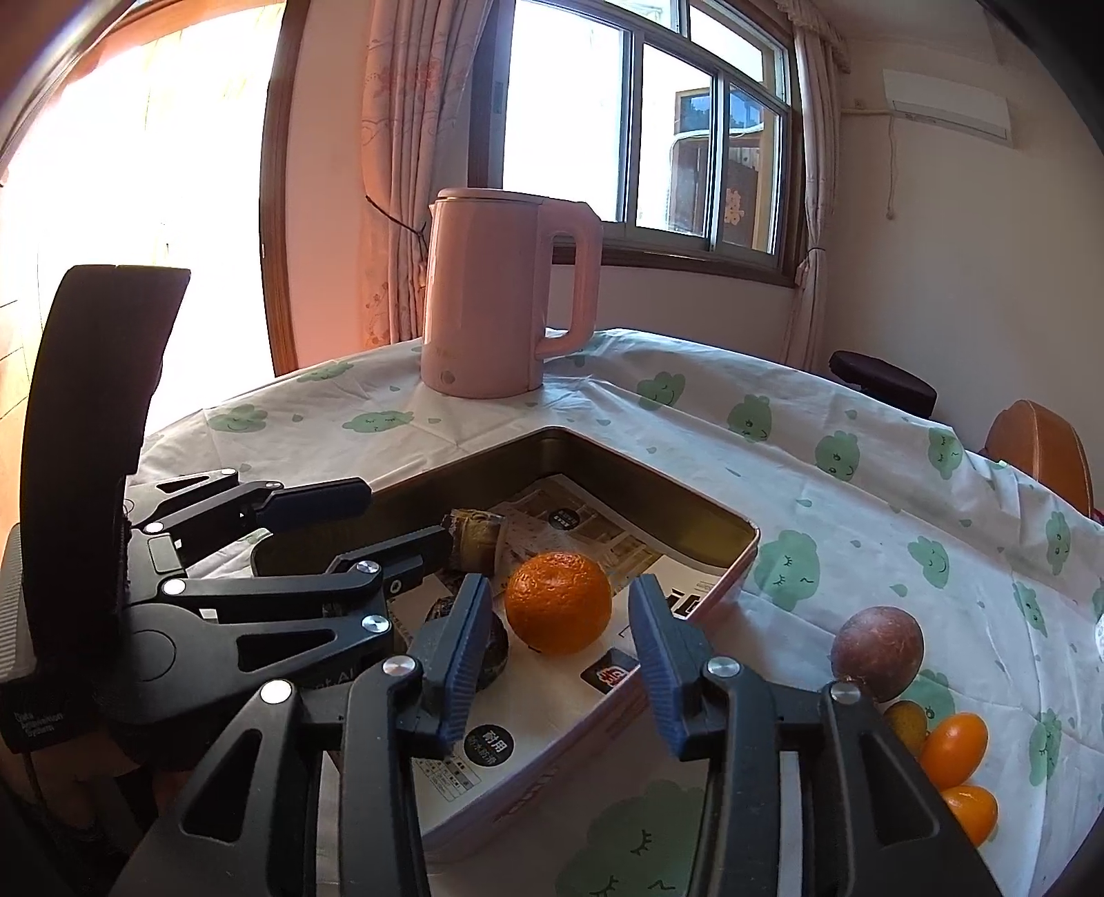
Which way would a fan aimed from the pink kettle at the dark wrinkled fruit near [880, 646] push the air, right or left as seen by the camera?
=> right
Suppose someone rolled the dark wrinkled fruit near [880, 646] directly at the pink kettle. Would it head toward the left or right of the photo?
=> left
